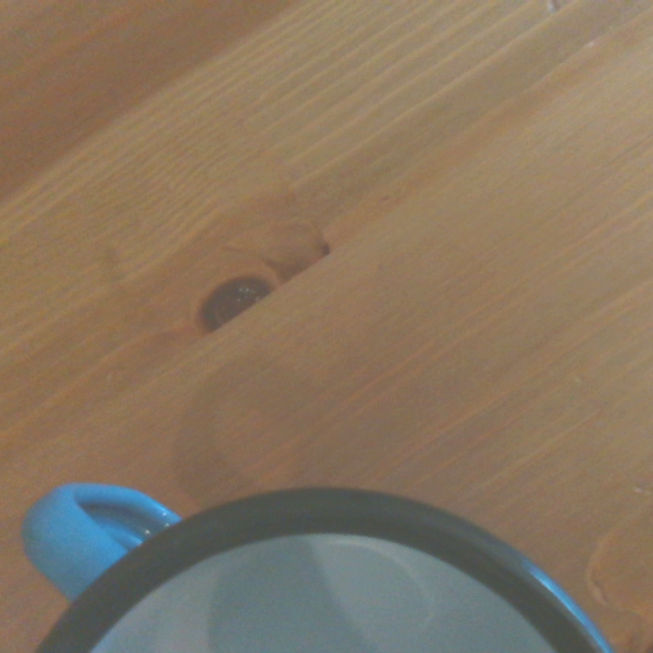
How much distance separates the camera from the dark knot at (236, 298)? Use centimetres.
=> The depth of the dark knot at (236, 298) is 20 cm.
